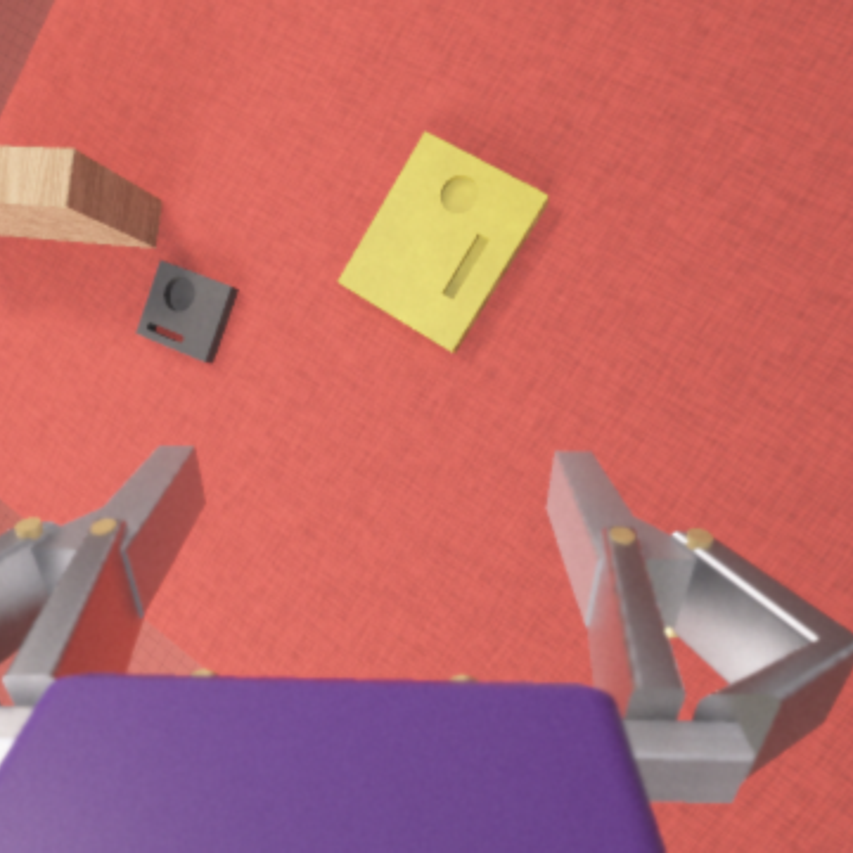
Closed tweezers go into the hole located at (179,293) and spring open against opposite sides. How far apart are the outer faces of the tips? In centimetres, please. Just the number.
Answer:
3
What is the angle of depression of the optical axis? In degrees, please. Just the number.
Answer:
78
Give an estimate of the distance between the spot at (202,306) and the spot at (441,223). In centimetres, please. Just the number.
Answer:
20
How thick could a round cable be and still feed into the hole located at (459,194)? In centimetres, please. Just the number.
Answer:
3
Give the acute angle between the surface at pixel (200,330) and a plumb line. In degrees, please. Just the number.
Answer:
89
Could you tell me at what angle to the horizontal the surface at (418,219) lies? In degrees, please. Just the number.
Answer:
0
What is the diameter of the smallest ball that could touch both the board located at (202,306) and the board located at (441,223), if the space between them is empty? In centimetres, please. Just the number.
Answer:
9
